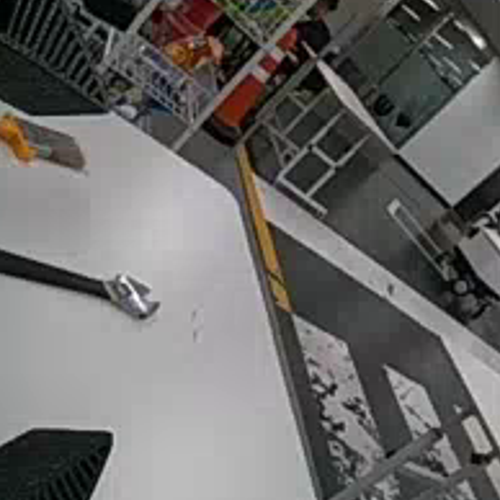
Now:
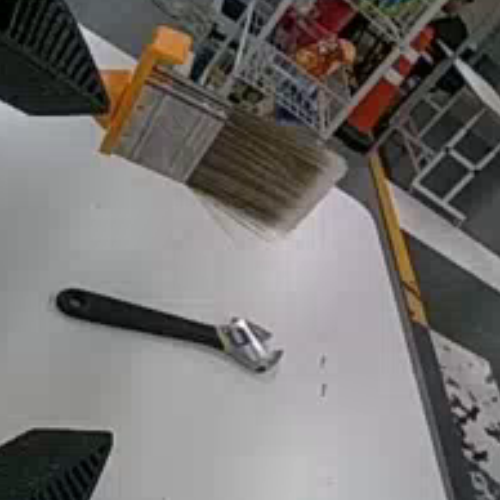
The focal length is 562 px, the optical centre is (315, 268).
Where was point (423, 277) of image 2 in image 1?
[287, 265]
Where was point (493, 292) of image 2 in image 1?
[352, 281]
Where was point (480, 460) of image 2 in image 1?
[338, 430]
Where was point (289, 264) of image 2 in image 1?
[164, 236]
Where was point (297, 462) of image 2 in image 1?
[173, 387]
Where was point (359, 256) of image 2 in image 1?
[225, 233]
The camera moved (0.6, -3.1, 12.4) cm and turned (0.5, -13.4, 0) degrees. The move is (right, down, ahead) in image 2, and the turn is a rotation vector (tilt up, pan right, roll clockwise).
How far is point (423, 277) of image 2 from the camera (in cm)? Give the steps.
Same point in image 1: (287, 265)
Lens distortion: small
Without the rotation = (287, 265) rotated by (-0.5, 13.4, 0) degrees = (420, 270)
Shift in y = 270 - 277 = -7 px, too small to triangulate
Depth ~ 286.6 cm
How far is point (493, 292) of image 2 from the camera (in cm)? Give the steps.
Same point in image 1: (352, 281)
Lens distortion: small
Without the rotation = (352, 281) rotated by (-0.5, 13.4, 0) degrees = (489, 287)
Shift in y = 287 - 292 = -5 px, too small to triangulate
Depth ~ 337.9 cm
